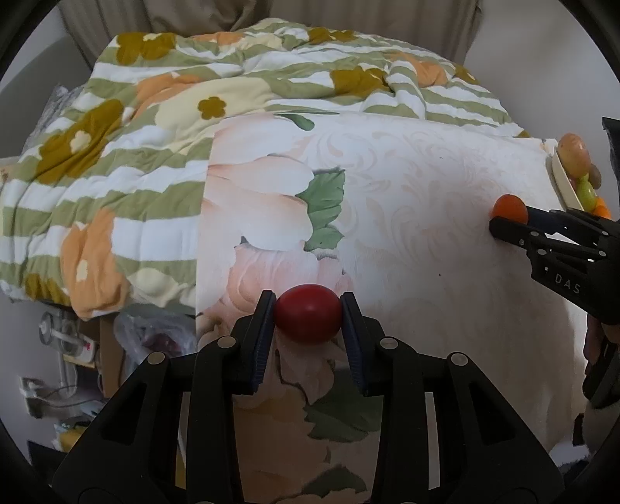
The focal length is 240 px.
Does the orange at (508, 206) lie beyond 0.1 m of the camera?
yes
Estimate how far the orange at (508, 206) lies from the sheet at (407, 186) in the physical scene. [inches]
That's roughly 3.8 in.
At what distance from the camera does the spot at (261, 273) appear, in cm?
13.8 cm, roughly.
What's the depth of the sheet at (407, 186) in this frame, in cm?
Looks like 17.5 cm.
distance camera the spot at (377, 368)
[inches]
Depth: 2.6 in.
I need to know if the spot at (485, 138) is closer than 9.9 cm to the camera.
no
